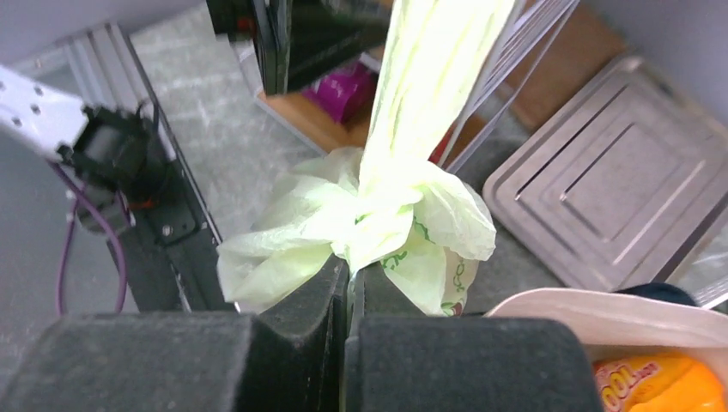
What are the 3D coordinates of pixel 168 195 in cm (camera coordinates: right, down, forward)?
(-27.7, -1.2, 50.8)

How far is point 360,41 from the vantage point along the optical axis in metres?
0.19

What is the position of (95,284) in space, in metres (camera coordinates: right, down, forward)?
(-0.356, 0.104, 0.477)

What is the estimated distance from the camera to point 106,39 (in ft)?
1.95

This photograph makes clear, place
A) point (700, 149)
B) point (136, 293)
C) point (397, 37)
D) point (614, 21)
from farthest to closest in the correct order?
1. point (614, 21)
2. point (700, 149)
3. point (136, 293)
4. point (397, 37)

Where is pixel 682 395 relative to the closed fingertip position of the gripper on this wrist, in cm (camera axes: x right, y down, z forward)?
(24.7, 12.9, 13.6)

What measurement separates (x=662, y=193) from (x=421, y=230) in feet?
1.77

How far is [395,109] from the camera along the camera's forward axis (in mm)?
126

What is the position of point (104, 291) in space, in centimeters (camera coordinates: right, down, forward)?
(-34.3, 11.2, 47.4)

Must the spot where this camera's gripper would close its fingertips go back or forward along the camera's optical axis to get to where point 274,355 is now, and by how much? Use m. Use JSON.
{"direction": "back", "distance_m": 0.109}

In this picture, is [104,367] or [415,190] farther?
[415,190]

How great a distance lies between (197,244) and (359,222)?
43.7cm

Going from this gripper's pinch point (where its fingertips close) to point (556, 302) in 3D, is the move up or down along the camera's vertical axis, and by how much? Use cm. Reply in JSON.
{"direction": "down", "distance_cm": 5.0}

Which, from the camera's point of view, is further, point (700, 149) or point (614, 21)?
point (614, 21)

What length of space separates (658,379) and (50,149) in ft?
1.92

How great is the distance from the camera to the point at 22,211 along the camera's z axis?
50.7 centimetres

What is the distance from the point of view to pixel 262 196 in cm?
51.6

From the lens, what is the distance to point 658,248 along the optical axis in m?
0.49

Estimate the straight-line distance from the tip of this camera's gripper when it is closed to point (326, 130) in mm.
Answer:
405

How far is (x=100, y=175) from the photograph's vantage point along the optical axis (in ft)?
1.29

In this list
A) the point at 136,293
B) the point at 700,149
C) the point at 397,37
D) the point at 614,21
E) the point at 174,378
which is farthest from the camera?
the point at 614,21

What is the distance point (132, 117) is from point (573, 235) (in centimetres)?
56.2

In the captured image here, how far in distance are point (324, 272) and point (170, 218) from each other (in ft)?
1.53

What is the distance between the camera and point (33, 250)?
49.1 cm

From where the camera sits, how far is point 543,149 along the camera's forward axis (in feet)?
1.73

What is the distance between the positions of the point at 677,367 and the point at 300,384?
14.84 inches

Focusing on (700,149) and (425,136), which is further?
(700,149)
